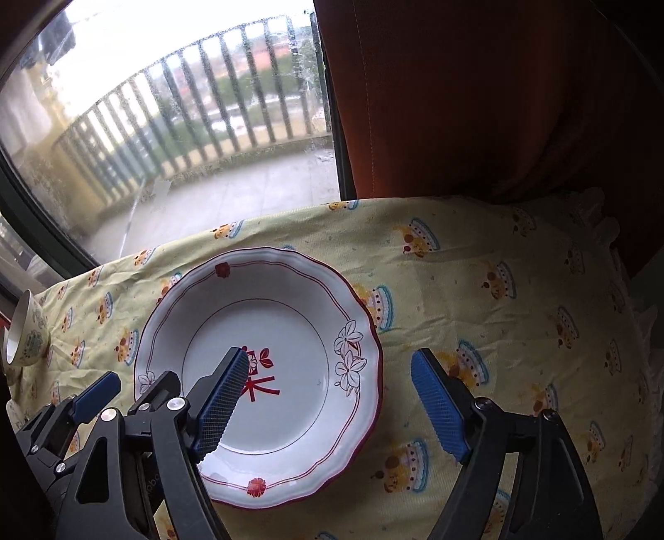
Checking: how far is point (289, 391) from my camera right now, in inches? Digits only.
6.1
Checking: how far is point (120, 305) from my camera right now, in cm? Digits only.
21.4
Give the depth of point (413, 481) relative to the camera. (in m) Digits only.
0.119
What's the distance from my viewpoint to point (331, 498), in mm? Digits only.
121
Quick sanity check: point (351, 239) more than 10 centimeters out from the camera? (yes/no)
yes
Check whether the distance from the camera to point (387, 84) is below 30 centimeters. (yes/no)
yes
